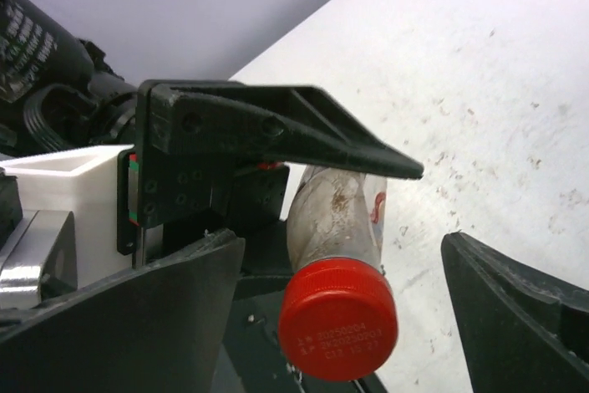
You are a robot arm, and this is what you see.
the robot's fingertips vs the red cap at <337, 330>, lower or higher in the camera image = higher
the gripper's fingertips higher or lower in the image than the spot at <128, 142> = lower
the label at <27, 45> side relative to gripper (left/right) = left
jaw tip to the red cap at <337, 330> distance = 4.3 cm
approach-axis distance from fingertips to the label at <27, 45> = 6.8 cm
